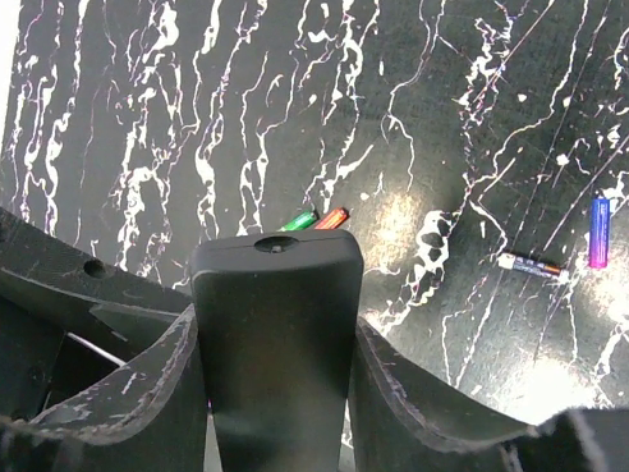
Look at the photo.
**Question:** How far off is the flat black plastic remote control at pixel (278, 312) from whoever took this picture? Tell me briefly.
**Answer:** Depth: 111 millimetres.

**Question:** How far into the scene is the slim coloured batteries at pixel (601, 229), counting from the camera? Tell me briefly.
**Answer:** 312 millimetres or so.

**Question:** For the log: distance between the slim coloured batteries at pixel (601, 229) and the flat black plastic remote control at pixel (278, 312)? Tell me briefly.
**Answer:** I get 273 millimetres.

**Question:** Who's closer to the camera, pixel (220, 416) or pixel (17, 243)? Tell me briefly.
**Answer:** Pixel (220, 416), it seems.

